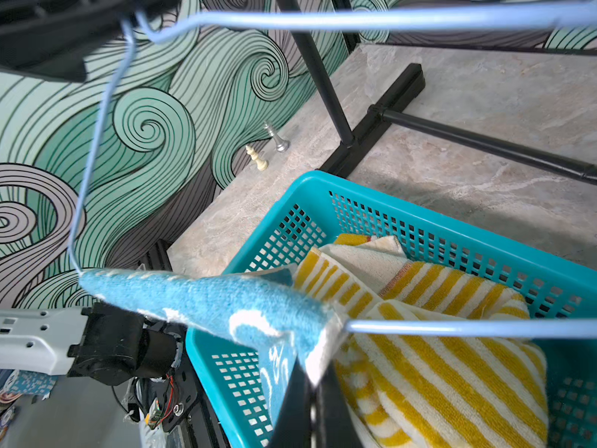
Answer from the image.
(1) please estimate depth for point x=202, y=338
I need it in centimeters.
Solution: Approx. 31.4cm
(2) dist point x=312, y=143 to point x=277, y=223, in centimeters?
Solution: Approx. 27.6cm
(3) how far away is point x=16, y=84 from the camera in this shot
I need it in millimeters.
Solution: Approx. 415mm
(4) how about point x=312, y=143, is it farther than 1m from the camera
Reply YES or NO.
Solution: NO
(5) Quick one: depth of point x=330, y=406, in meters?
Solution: Approx. 0.069m
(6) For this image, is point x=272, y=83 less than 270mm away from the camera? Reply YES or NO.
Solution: NO
